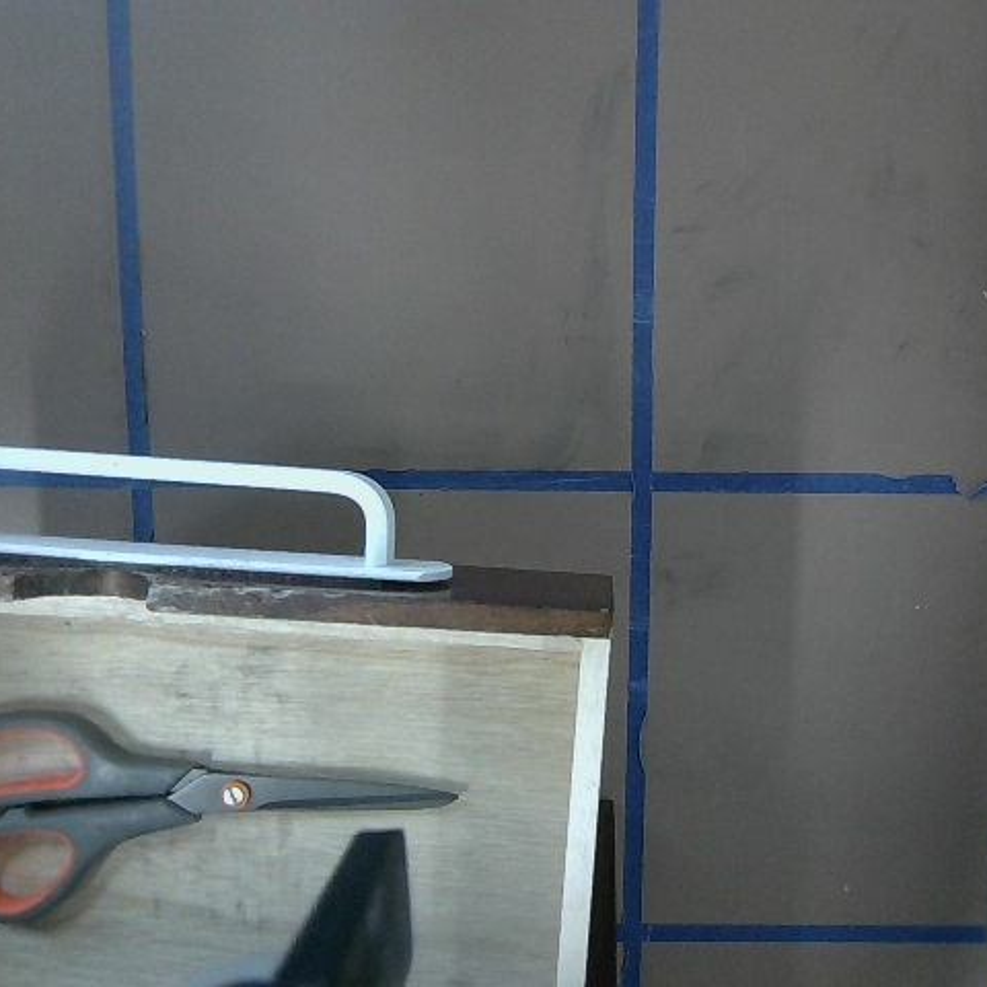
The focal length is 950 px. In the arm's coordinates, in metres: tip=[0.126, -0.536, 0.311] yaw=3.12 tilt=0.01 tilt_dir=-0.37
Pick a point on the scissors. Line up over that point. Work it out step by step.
Scissors: at (83, 802)
Spot straight below the gripper: (651, 554)
Offset right in the image ~ -0.215 m
Offset up in the image ~ -0.068 m
Image right, in the arm's axes = (cos(yaw), sin(yaw)) = (cos(3.12), sin(3.12)) = (-1.000, 0.022)
Image up, in the arm's axes = (-sin(yaw), cos(yaw)) = (-0.022, -1.000)
Move = offset right * image right + offset up * image up = -0.215 * (-1.000, 0.022) + (-0.068) * (-0.022, -1.000) = (0.216, 0.063) m
Goal = tip + move = (0.126, -0.536) + (0.216, 0.063) = (0.342, -0.473) m
Length of the move = sqrt(0.216**2 + 0.063**2) = 0.225 m
Lined up already (within 0.02 m)? 0.225 >= 0.02, so no
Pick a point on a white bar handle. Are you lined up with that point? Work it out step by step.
White bar handle: at (188, 471)
Spot straight below the gripper: (651, 554)
Offset right in the image ~ -0.153 m
Offset up in the image ~ 0.056 m
Image right, in the arm's axes = (cos(yaw), sin(yaw)) = (cos(3.12), sin(3.12)) = (-1.000, 0.022)
Image up, in the arm's axes = (-sin(yaw), cos(yaw)) = (-0.022, -1.000)
Move = offset right * image right + offset up * image up = -0.153 * (-1.000, 0.022) + 0.056 * (-0.022, -1.000) = (0.152, -0.059) m
Goal = tip + move = (0.126, -0.536) + (0.152, -0.059) = (0.278, -0.595) m
Length of the move = sqrt(0.152**2 + (-0.059)**2) = 0.163 m
Lined up (within 0.02 m)? 0.163 >= 0.02, so no
